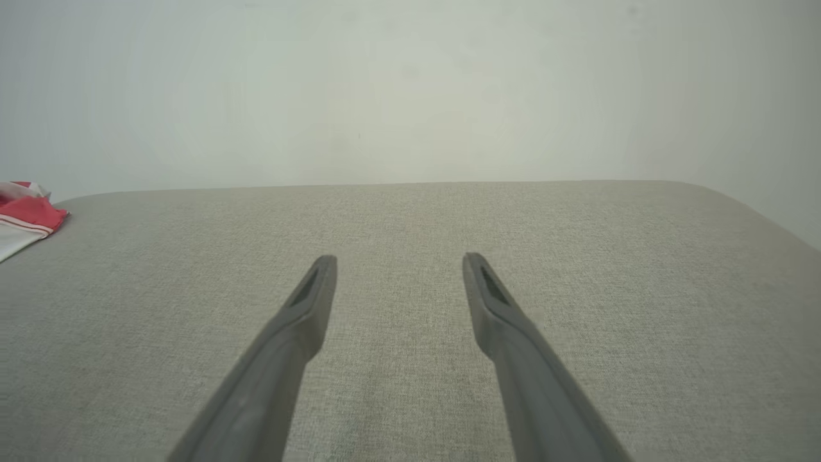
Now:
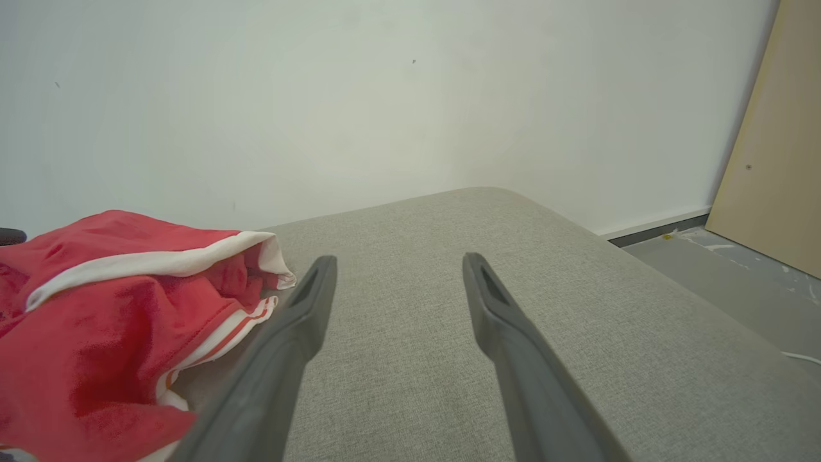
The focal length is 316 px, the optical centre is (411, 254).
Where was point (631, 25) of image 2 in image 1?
out of view
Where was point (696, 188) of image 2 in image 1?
out of view
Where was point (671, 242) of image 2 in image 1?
out of view
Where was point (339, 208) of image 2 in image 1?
[491, 176]
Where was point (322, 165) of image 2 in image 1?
[488, 125]
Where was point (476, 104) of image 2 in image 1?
[699, 76]
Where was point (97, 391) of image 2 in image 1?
moved
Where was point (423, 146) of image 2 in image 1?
[611, 119]
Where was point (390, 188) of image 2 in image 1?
[555, 164]
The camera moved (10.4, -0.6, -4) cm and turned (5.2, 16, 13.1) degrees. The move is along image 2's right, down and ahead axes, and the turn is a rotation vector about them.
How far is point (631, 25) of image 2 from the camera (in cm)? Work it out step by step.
Same point in image 1: out of view, so can't triangulate
Depth by eye ≈ 64.7 cm
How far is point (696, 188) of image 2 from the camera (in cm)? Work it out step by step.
Same point in image 1: out of view, so can't triangulate
Depth by eye ≈ 90.7 cm
